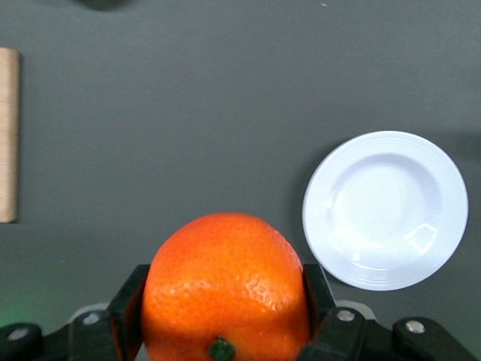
Looking at the plate at (385, 206) and the orange at (225, 315), what sits nearer the lens is the orange.
The span of the plate at (385, 206) from edge to edge is twenty-two centimetres.
